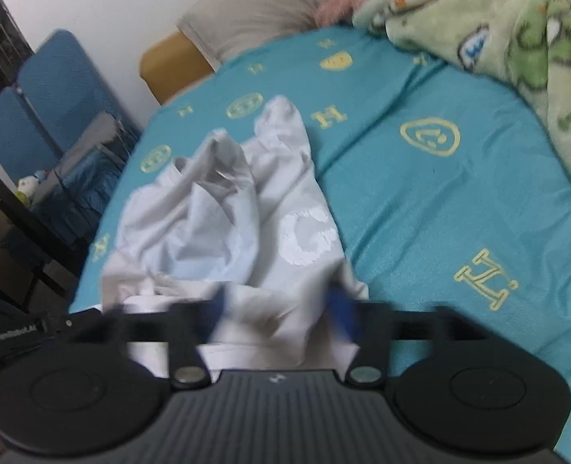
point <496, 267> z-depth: 18.5 cm
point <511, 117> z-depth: 26.1 cm
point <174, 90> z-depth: 90.2 cm
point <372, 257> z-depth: 22.4 cm
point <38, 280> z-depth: 140.3 cm
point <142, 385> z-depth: 5.0 cm
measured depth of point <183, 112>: 66.0 cm
